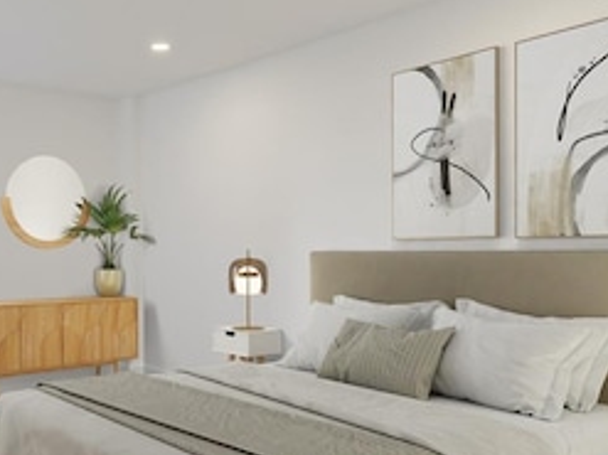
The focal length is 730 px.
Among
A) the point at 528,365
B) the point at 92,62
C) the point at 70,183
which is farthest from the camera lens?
the point at 70,183

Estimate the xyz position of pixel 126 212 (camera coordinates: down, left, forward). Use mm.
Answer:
(-126, 1597, 6304)

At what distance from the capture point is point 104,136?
20.8 ft

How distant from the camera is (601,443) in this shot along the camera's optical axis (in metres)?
2.96

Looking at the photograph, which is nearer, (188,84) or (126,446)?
(126,446)

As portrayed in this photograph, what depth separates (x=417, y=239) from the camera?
419 centimetres

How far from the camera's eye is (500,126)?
12.8ft

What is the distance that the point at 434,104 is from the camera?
13.7 feet

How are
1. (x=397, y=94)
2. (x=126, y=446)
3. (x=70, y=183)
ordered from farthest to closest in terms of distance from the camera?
(x=70, y=183), (x=397, y=94), (x=126, y=446)

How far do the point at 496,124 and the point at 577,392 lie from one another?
1409 millimetres

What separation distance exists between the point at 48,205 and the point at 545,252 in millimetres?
4095

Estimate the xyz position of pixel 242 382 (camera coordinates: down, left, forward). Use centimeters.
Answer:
(70, 29, 320)

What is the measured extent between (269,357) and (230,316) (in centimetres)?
68

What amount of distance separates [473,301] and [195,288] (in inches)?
101

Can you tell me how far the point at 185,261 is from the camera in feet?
19.1

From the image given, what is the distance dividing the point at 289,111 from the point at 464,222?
1.57m

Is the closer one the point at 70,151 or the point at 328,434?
the point at 328,434

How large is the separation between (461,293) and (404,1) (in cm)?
162

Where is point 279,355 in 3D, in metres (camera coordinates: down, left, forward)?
(0.85, 0.19, 4.78)

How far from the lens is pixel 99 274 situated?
6.02m

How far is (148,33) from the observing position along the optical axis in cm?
455

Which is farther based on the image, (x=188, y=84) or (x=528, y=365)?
(x=188, y=84)

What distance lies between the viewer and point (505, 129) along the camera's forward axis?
154 inches
